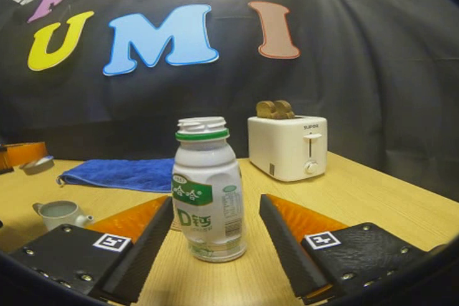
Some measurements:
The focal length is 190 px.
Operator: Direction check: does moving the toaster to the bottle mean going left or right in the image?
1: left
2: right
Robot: 1: left
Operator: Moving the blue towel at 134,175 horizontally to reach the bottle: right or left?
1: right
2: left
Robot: 1: right
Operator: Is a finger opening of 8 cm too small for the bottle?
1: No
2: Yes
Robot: 1: No
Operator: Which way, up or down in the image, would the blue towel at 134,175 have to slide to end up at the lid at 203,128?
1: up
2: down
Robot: 1: up
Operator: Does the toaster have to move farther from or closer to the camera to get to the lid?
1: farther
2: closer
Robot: 2: closer
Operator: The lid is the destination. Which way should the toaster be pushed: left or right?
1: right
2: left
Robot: 2: left
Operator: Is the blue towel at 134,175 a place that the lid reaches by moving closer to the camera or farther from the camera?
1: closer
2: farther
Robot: 2: farther
